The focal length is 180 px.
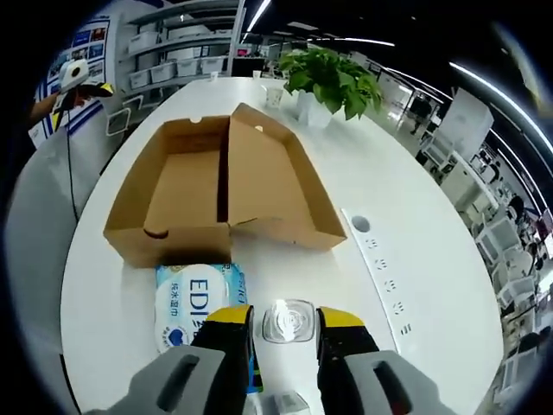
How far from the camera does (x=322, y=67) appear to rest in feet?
1.28

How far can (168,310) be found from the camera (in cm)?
12.4

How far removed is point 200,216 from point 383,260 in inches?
12.54

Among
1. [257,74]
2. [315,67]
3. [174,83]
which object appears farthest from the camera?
[174,83]

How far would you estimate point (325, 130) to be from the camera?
1.917ft

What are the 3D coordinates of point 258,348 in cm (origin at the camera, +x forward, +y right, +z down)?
(17.5, -3.1, 14.8)

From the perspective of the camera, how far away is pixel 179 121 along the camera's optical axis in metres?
0.29

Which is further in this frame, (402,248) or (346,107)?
(346,107)

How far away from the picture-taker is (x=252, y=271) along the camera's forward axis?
234mm

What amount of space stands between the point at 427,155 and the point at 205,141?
313.9 centimetres

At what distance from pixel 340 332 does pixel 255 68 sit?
2892mm

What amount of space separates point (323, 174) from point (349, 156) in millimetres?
160

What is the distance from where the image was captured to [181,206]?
269 mm

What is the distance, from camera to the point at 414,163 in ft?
2.13

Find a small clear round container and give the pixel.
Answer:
(289, 320)

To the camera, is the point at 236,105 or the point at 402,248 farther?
the point at 236,105

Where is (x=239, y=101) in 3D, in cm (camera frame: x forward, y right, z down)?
(65.7, -20.1, -52.8)

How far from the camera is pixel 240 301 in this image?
0.17 m
